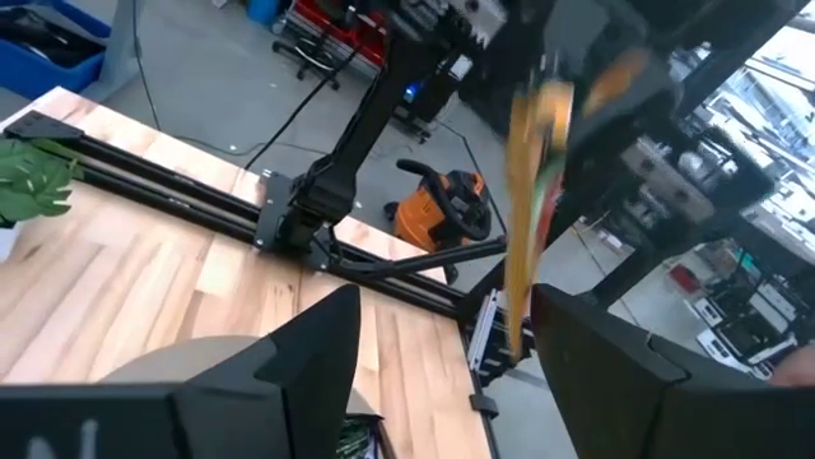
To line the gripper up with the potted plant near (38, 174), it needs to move 13.9 inches left.
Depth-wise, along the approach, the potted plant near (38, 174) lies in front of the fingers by 10.7 inches.
